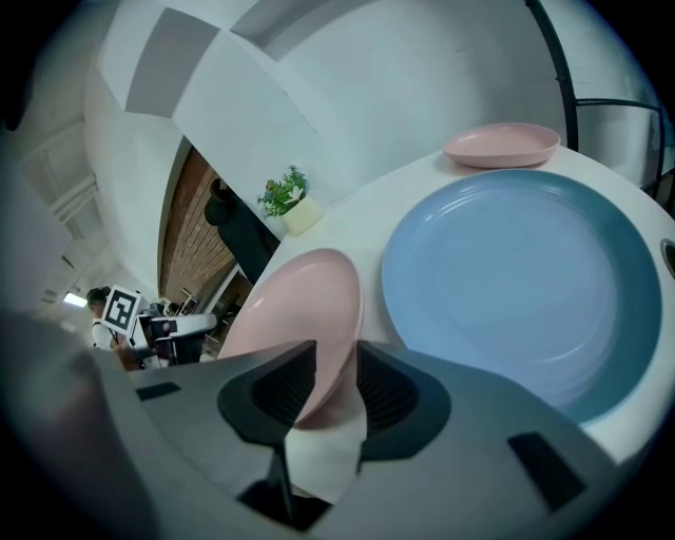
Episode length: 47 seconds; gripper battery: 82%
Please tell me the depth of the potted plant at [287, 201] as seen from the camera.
about 0.432 m
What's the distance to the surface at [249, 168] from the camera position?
about 0.480 m
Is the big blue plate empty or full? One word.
Empty
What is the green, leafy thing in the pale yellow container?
A potted plant
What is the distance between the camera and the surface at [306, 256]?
about 0.259 m
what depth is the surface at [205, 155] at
about 0.454 m
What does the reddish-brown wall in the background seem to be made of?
It seems to be made of brick.
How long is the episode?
47 seconds
